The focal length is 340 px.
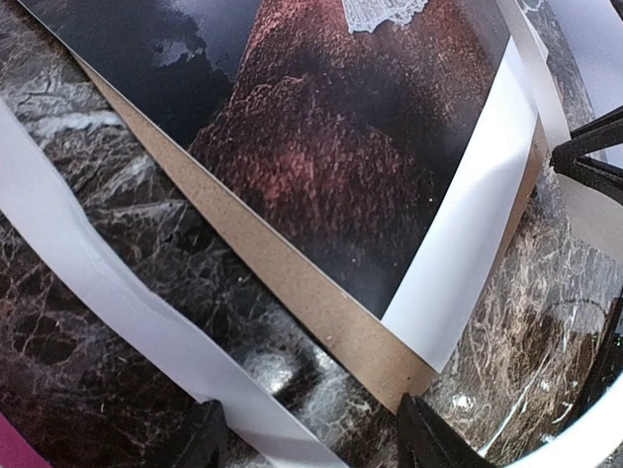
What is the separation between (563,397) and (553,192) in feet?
0.61

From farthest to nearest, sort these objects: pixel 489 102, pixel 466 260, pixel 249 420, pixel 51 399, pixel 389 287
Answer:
1. pixel 489 102
2. pixel 466 260
3. pixel 389 287
4. pixel 249 420
5. pixel 51 399

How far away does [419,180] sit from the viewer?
0.438 ft

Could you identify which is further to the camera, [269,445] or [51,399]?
[269,445]

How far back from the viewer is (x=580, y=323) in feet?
0.79

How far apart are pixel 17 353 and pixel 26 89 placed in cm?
7.8

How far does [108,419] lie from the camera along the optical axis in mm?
78

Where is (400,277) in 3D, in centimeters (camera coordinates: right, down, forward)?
(3.4, 1.6, 12.6)

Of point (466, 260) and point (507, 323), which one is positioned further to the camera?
point (507, 323)

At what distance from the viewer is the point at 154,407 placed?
3.37 inches

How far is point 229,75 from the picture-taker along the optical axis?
0.10m

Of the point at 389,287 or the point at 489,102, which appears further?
the point at 489,102

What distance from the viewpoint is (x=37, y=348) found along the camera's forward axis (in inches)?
2.77

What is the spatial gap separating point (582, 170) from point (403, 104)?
13.5 cm

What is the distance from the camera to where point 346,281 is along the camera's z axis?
0.373 feet

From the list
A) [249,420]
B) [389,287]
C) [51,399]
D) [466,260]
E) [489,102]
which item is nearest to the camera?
[51,399]

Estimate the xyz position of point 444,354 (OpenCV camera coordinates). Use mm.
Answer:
(60, 54, 138)

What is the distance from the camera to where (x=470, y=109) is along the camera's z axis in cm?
15.7

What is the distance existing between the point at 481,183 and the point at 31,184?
185mm

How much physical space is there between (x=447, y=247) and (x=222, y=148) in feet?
0.33

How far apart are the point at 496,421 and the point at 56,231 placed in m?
0.24

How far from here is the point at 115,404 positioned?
8.0 centimetres

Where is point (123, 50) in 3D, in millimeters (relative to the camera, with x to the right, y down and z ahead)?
(-57, -56, 82)
